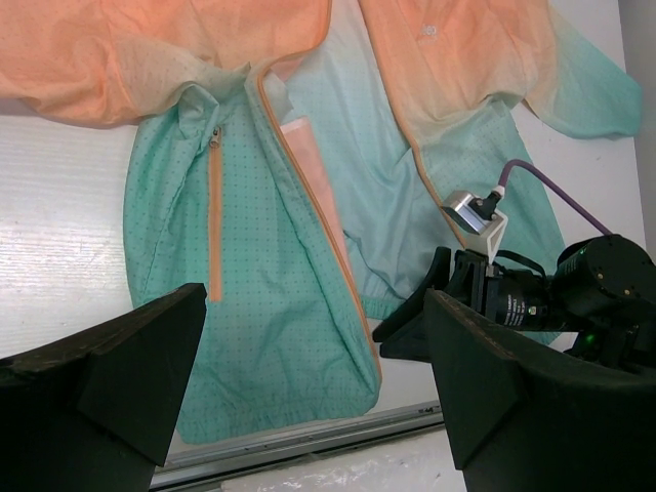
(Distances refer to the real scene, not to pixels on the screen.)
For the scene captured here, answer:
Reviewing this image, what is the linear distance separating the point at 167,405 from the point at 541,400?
100 mm

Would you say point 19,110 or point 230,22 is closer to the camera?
point 19,110

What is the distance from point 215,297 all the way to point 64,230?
0.409 feet

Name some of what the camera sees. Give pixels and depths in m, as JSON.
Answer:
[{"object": "teal panel", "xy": [257, 278], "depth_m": 0.355}, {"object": "orange pocket zipper", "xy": [216, 219], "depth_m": 0.350}]

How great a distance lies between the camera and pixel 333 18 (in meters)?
0.44

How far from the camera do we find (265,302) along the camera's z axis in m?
0.35

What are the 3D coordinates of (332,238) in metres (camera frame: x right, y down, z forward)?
(0.004, -0.011, 0.388)

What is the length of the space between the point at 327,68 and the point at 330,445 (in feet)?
1.26

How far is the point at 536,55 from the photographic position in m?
0.60

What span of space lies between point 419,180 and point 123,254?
32.2cm

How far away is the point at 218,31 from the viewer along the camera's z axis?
1.178 feet

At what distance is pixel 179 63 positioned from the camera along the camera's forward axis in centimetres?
29.6

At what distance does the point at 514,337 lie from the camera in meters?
0.09

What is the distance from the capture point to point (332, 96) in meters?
0.43

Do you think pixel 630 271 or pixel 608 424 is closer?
pixel 608 424

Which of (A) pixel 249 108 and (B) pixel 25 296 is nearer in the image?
(B) pixel 25 296

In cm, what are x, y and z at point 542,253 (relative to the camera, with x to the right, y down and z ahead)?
(28.7, 0.5, 53.6)

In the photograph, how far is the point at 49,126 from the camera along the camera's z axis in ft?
0.99
